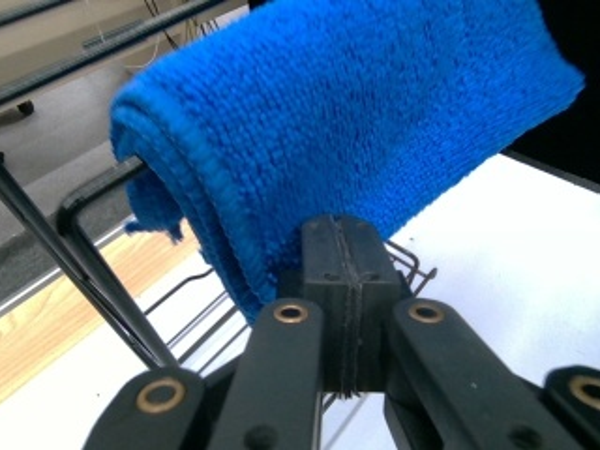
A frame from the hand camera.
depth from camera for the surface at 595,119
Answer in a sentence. The surface at 595,119 sits 107.5 cm from the camera.
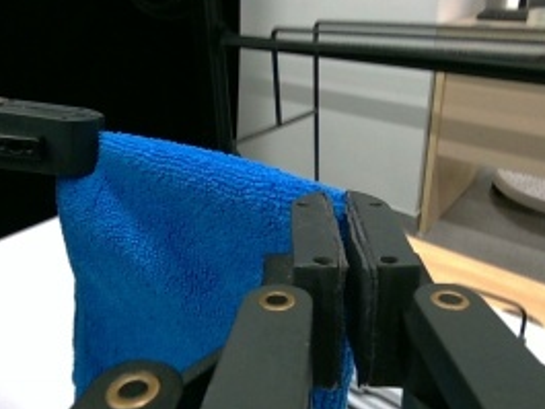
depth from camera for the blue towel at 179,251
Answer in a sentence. The blue towel at 179,251 sits 16.2 cm from the camera.
